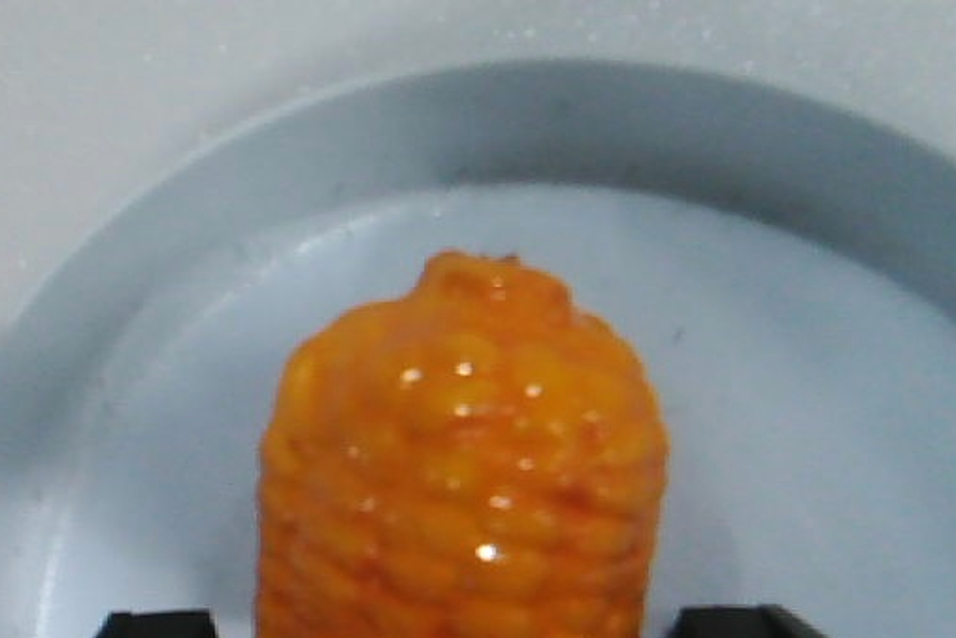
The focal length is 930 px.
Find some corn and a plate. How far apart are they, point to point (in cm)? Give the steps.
Corn: at (464, 442), depth ≈ 9.2 cm
Plate: at (813, 282), depth ≈ 12.5 cm
Gap across the image ≈ 5.3 cm
Depth gap = 12.5 - 9.2 = 3.3 cm
Distance = sqrt(gap across the image^2 + depth gap^2) = sqrt(5.3^2 + 3.3^2) = 6.2 cm
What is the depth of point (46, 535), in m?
0.15
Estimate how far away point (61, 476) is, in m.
0.15
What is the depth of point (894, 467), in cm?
12.6
